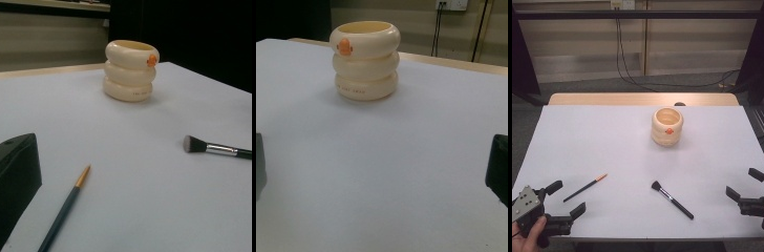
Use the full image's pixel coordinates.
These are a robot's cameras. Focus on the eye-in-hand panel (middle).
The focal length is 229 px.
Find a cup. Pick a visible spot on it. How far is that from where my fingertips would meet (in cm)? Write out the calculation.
Where the fingertips would meet: pixel (372, 143), depth ~ 11.2 cm
Cup: pixel (365, 60), depth ~ 31.4 cm
Forward = object depth - fingertip depth = 31.4 - 11.2 = 20.2 cm
Right of the fingertips ~ 0.7 cm
Down from the fingertips ~ -9.9 cm
Straight-line distance = sqrt(forward**2 + right**2 + down**2) = sqrt(20.2**2 + 0.7**2 + (-9.9)**2) = 22.5 cm
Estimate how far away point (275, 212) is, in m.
0.203
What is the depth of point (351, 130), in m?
0.295
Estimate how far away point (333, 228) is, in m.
0.188
